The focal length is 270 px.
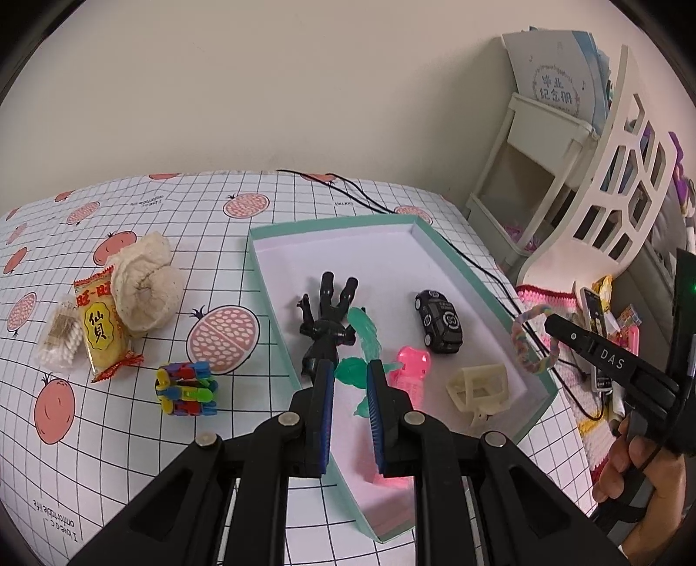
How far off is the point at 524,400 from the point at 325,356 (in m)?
0.215

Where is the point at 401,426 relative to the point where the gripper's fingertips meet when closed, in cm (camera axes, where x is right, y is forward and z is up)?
(1.7, -5.5, -0.5)

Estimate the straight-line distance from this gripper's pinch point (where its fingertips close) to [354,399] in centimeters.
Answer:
7.7

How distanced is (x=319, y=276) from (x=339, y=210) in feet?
0.482

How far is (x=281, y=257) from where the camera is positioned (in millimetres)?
279

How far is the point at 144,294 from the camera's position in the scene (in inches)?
7.50

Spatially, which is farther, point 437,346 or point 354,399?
point 437,346

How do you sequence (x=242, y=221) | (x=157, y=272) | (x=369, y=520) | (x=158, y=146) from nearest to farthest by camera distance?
(x=369, y=520) < (x=157, y=272) < (x=242, y=221) < (x=158, y=146)

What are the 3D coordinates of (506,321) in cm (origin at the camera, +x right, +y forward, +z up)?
(17.7, 25.6, -2.4)

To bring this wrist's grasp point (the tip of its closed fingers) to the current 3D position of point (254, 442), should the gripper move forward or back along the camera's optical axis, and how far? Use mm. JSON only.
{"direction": "back", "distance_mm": 65}

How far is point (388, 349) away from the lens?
23.2cm

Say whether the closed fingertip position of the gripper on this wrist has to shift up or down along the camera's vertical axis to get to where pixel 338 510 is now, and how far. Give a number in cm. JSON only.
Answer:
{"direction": "down", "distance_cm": 10.7}

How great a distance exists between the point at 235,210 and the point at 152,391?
10.13 inches

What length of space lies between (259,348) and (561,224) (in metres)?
0.396

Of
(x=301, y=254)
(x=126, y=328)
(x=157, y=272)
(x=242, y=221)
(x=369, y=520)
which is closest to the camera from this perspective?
(x=369, y=520)

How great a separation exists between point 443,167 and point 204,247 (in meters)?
0.496

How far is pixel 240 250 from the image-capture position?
0.280m

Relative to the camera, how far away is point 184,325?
204 mm

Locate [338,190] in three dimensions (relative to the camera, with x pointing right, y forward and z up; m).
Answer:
(-0.014, 0.415, 0.179)

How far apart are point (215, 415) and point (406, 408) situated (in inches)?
5.79

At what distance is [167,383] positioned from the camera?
0.140m

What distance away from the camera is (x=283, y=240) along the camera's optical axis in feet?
0.934

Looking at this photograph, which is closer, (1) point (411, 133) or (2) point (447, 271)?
(2) point (447, 271)

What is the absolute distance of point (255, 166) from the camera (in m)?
0.450

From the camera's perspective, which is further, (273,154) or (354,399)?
(273,154)

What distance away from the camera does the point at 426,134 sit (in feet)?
1.455

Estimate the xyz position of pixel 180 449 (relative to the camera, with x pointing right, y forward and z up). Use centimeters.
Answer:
(-11.7, 14.0, -10.6)
